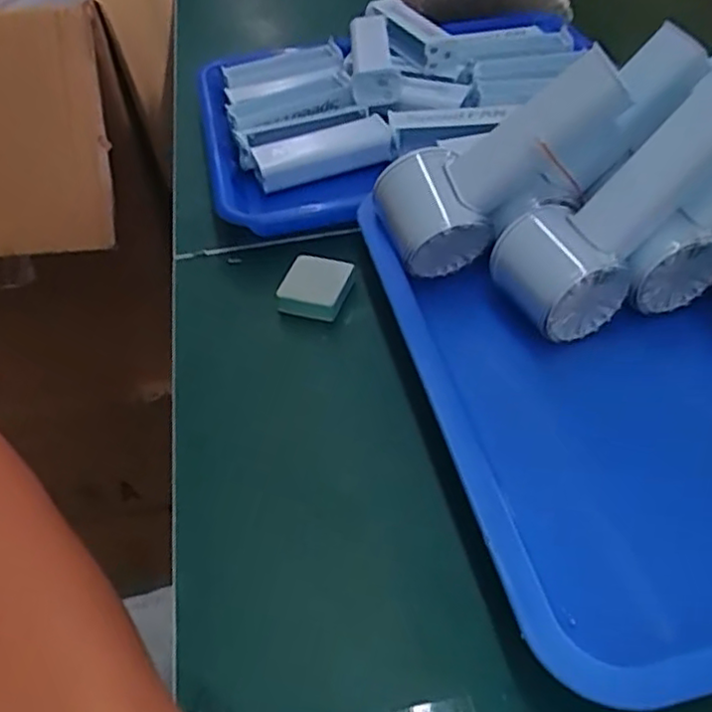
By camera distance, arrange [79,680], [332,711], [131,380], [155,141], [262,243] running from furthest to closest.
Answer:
[131,380] > [155,141] > [262,243] > [332,711] > [79,680]

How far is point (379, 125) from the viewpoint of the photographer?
0.515 m

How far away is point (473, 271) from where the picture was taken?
422mm

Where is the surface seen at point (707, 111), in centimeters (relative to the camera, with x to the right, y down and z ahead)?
(17.6, -12.2, 34.5)

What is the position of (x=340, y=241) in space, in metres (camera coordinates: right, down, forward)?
(-0.010, -0.077, 0.463)

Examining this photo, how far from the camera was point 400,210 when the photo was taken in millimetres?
404

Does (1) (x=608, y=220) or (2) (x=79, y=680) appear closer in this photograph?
(2) (x=79, y=680)

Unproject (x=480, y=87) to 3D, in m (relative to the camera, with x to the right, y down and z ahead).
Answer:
(0.099, -0.214, 0.548)

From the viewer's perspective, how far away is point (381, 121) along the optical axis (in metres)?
0.516

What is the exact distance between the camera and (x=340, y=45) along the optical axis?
589 mm

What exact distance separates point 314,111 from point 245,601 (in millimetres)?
377

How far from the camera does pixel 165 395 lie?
2.603ft

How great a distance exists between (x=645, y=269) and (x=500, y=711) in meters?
0.231

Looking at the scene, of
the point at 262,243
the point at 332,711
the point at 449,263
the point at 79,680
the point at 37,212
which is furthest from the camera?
the point at 37,212

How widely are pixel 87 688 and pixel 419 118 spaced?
0.427m

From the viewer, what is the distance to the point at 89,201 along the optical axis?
512 millimetres

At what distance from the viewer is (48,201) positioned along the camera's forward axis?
1.687ft

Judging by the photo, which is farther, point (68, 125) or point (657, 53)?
point (68, 125)

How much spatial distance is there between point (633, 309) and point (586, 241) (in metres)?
0.058

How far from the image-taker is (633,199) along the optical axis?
360mm

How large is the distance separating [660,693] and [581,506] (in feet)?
0.754

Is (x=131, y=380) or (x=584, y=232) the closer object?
(x=584, y=232)

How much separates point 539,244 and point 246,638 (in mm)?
245
